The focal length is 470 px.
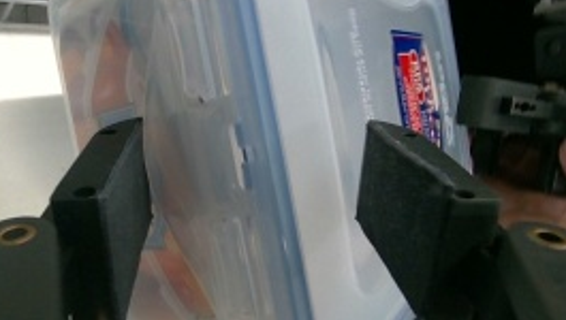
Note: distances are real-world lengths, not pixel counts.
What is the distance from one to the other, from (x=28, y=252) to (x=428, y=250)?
0.219ft

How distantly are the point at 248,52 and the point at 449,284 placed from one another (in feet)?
0.194

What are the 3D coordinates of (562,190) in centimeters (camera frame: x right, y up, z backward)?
(15.4, -1.7, -27.7)

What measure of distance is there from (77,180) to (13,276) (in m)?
0.024

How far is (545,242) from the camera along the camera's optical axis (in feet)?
0.245

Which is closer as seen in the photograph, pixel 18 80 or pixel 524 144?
pixel 524 144

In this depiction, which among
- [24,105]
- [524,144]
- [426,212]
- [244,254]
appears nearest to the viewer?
[426,212]

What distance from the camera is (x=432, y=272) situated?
0.085m

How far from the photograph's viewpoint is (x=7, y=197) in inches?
12.47

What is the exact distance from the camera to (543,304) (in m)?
0.062

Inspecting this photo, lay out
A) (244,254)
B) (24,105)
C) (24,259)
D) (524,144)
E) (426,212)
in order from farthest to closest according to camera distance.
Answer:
(24,105) → (524,144) → (244,254) → (426,212) → (24,259)

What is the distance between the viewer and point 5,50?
14.24 inches

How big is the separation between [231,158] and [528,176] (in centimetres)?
24.5

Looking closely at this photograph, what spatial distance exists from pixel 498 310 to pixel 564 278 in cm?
1.3

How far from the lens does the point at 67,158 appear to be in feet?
1.219

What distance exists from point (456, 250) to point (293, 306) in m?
0.043

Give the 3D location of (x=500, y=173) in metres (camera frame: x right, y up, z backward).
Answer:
(0.133, -0.009, -0.305)

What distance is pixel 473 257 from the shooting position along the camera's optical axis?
8.3 cm

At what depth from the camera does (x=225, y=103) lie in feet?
0.330

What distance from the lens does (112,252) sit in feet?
0.253

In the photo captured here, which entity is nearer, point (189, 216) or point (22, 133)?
point (189, 216)

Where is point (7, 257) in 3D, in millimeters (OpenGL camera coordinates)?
(-41, -14, -63)
